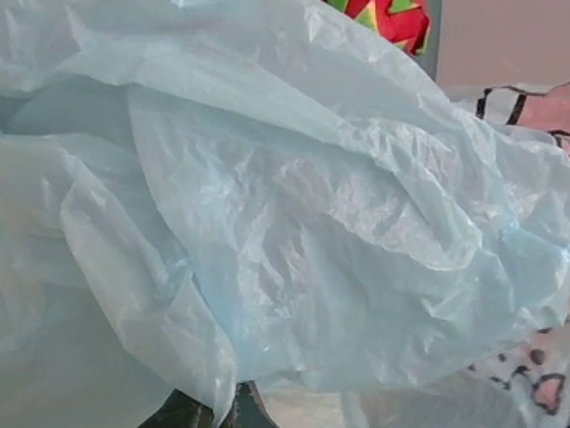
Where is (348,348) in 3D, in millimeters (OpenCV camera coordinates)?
(14, 29, 130)

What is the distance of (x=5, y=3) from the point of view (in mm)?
140

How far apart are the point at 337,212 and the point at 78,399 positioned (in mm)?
73

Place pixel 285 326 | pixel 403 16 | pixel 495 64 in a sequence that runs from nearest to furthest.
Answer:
pixel 285 326, pixel 403 16, pixel 495 64

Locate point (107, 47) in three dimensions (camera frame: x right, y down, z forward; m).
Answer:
(-0.040, -0.037, 0.136)

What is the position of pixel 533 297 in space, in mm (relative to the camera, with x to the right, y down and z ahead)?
(58, 20, 143)

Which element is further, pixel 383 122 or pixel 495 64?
pixel 495 64

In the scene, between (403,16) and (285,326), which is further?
(403,16)

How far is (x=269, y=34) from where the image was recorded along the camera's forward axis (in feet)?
0.448

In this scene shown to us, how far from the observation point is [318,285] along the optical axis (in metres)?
0.126

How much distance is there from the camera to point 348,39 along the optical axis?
138 millimetres

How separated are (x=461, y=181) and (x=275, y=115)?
1.75 inches

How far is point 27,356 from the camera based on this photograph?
0.439 ft

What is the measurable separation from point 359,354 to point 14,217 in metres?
0.083

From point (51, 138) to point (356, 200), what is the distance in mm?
71

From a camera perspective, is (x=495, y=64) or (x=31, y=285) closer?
(x=31, y=285)

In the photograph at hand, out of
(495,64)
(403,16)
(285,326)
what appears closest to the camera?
(285,326)

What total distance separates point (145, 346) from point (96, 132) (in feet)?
0.176

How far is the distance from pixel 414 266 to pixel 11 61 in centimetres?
10.3

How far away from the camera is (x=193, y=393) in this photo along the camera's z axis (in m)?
0.119

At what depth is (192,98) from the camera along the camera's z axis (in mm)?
127

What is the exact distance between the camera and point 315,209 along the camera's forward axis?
0.126m

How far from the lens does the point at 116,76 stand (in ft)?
0.437
